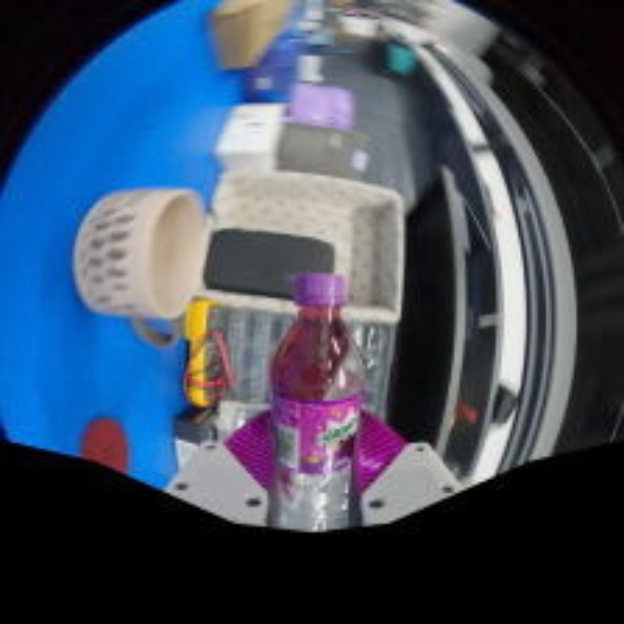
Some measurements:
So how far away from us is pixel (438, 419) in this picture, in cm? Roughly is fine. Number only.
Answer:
35
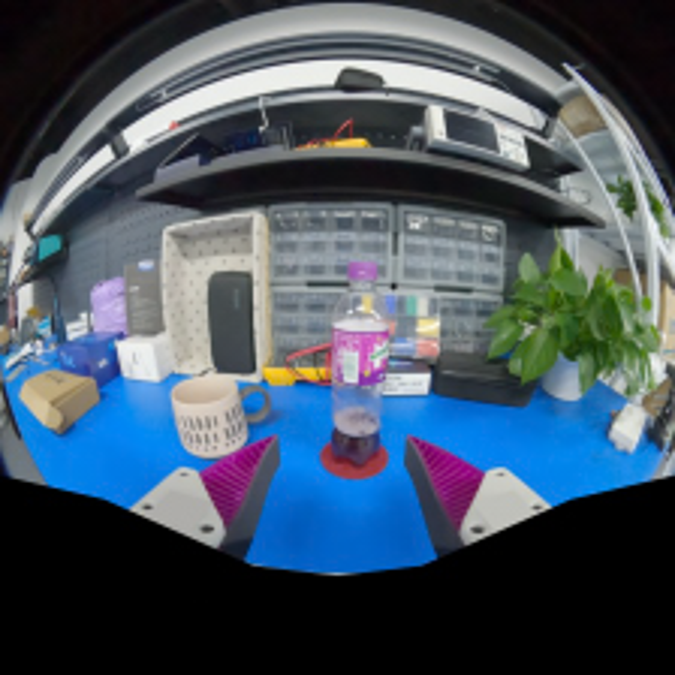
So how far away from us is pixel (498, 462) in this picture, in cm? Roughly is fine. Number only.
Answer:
28
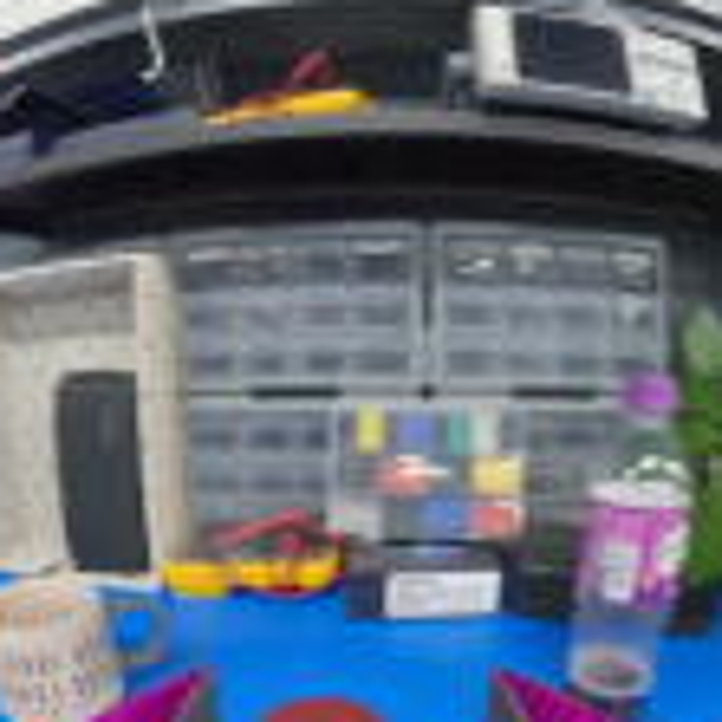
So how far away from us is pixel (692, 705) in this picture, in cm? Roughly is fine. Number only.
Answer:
30
